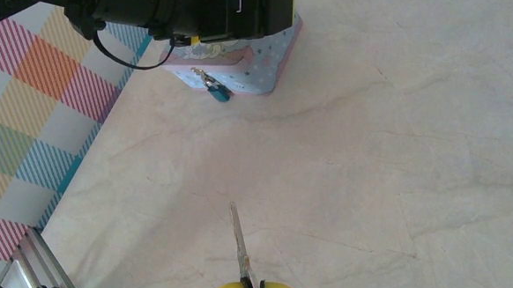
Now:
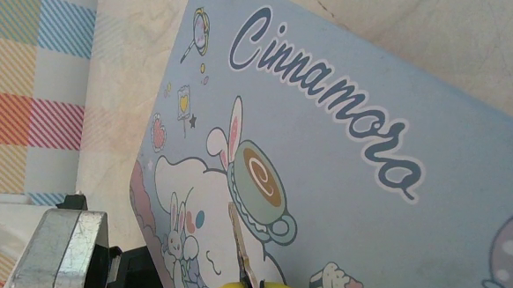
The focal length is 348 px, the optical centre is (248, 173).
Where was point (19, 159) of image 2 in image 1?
[47, 109]
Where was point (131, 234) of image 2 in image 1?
[170, 185]
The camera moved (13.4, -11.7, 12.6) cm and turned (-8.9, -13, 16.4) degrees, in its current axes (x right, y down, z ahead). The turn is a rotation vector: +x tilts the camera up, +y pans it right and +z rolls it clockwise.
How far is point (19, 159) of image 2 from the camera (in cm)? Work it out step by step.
Same point in image 1: (47, 109)
Lens distortion: small
Corrected for the turn = (47, 109) rotated by (8.9, 13, -16.4) degrees = (121, 106)
Parallax in x = 121 − 19 = 102 px
Pixels from centre = 121 − 248 = -127 px
Depth = (focal length × move right − pixels from centre × move ahead) ÷ parallax = (348 × 13.4 − (-127) × 12.6) ÷ 102 = (4663.2 − (-1600.2)) ÷ 102 = 6263.4 ÷ 102 = 61.4 cm
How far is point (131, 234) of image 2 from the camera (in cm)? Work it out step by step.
Same point in image 1: (170, 185)
Lens distortion: small
Corrected for the turn = (170, 185) rotated by (8.9, 13, -16.4) degrees = (248, 142)
Parallax in x = 248 − 131 = 117 px
Pixels from centre = 248 − 248 = 0 px
Depth = (focal length × move right − pixels from centre × move ahead) ÷ parallax = (348 × 13.4 − 0 × 12.6) ÷ 117 = (4663.2 − 0) ÷ 117 = 4663.2 ÷ 117 = 39.9 cm
